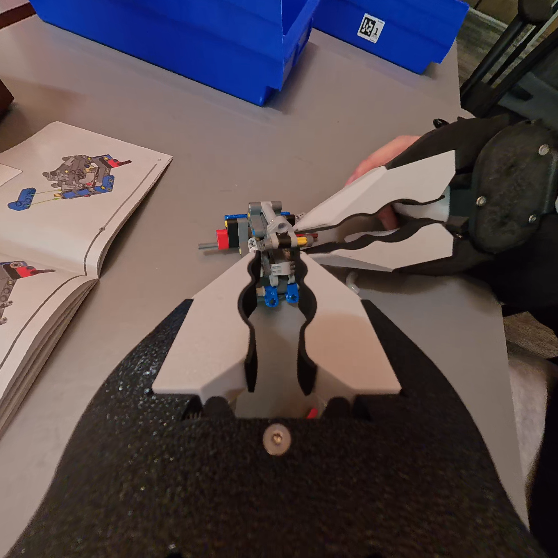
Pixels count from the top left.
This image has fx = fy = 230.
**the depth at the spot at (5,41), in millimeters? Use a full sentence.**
The z-distance from the camera to the spot at (5,41) is 239 millimeters.

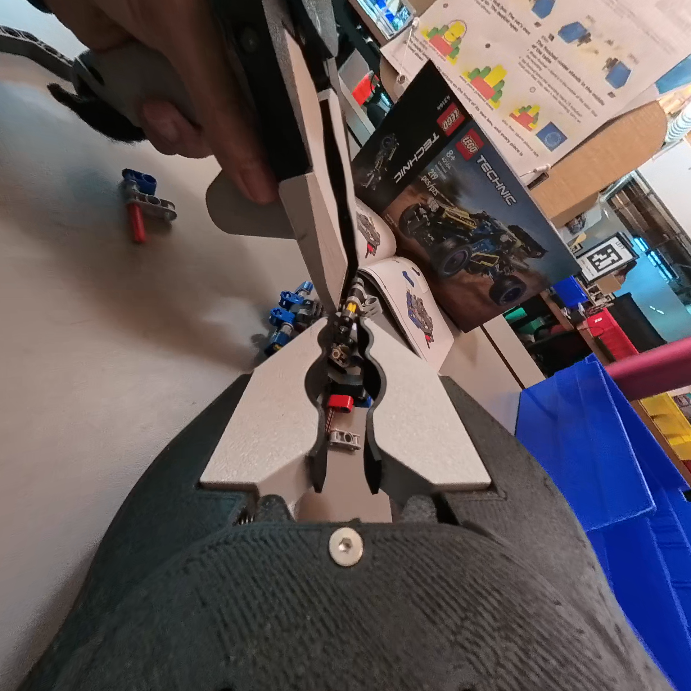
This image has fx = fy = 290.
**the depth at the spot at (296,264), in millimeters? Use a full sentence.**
The z-distance from the camera to the spot at (296,264) is 227 millimeters.

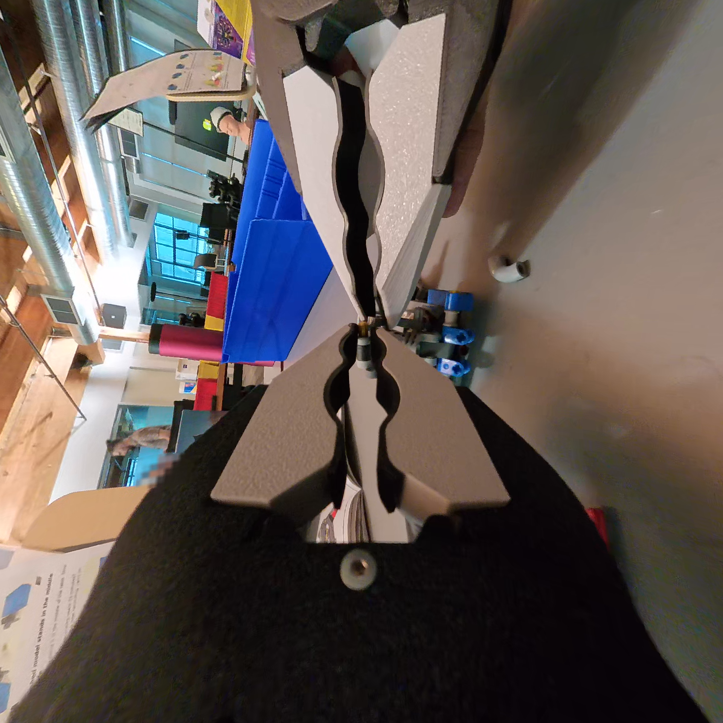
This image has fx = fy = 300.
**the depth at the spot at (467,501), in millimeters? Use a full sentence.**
The z-distance from the camera to the spot at (467,501) is 64 millimeters.

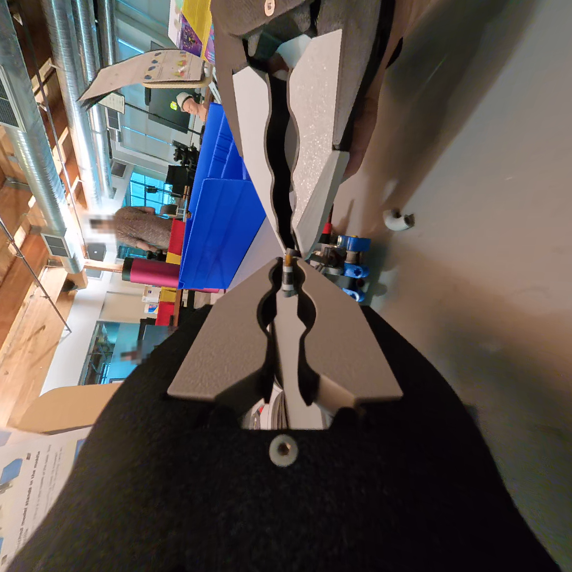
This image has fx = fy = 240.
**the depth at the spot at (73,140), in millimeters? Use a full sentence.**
The z-distance from the camera to the spot at (73,140) is 4703 millimeters.

